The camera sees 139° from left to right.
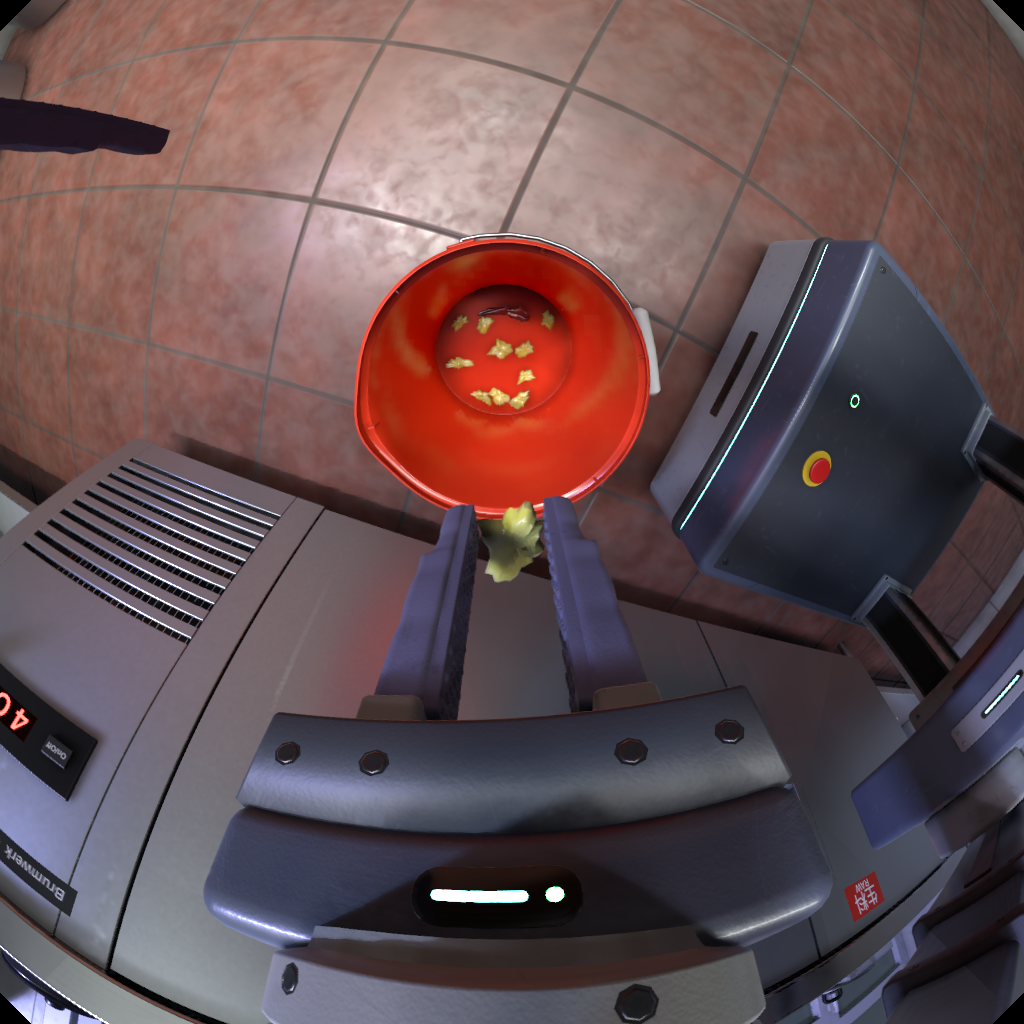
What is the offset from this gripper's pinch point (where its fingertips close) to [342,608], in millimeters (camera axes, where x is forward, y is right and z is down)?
(301, -202, 112)

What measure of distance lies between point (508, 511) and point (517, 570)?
0.081ft

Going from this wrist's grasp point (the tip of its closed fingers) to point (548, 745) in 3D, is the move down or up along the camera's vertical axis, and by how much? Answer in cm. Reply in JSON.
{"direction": "down", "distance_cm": 3.0}

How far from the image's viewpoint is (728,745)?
4.8 cm

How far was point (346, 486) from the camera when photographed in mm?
713

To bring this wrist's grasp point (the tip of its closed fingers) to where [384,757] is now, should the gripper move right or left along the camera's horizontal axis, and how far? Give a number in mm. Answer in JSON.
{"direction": "left", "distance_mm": 18}

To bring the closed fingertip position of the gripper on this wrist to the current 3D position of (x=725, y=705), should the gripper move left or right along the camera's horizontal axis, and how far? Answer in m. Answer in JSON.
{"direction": "right", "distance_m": 0.034}

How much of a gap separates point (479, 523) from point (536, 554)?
2.5 cm

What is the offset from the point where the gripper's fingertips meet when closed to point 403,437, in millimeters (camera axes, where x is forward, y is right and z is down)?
(282, -119, -85)

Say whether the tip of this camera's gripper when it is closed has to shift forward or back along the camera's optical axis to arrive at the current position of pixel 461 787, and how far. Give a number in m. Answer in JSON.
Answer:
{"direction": "back", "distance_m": 0.120}

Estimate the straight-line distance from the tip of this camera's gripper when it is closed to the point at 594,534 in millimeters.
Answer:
624

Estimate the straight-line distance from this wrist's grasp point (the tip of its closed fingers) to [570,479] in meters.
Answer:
0.299

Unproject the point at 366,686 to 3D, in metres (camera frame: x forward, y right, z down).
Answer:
(0.395, -0.151, 0.181)

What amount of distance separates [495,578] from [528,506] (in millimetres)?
36

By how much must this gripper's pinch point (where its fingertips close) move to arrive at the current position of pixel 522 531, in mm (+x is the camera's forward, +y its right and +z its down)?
(-8, 5, 4)

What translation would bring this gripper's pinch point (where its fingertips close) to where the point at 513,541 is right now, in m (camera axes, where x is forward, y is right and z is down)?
(-0.004, 0.001, 0.008)

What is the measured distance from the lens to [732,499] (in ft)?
1.527

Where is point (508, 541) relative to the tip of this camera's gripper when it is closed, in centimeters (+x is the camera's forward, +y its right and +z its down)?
(-0.4, -0.1, 0.8)

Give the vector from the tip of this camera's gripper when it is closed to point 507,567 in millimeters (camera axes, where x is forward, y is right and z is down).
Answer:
(-1, -1, 19)

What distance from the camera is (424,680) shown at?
81 millimetres
